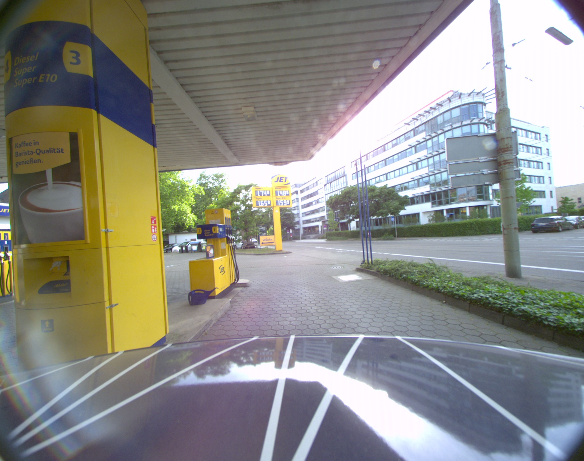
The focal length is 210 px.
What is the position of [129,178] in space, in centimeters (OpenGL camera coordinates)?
(-189, 63, -237)

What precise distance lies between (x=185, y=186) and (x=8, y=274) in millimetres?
38617

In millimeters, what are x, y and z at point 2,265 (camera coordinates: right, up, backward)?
(-2476, -282, -1749)

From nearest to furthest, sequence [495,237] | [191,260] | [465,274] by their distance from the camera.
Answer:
1. [465,274]
2. [191,260]
3. [495,237]

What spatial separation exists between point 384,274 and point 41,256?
7017 millimetres

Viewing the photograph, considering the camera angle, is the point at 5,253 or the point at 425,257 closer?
the point at 5,253

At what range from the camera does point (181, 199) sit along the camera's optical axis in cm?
3692

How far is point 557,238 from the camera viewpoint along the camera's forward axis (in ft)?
54.6

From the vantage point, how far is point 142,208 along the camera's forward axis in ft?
8.31

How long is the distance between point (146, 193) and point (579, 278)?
1141 cm

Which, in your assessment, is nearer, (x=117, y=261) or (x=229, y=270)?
(x=117, y=261)

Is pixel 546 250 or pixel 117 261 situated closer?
pixel 117 261

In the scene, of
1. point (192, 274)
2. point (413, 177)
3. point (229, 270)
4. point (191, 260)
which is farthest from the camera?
point (413, 177)

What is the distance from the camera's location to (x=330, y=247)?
79.1 ft

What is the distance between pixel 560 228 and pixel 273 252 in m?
28.8

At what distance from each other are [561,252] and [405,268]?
1089cm

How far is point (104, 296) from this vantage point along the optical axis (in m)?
1.96

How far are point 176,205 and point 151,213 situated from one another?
37439 mm

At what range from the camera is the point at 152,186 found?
274 centimetres

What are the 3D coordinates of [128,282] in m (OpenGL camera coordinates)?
(-1.81, -0.55, -2.25)

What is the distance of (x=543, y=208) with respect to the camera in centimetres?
4348

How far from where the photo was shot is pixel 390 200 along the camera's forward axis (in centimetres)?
3040

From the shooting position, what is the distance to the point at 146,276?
2.51 m
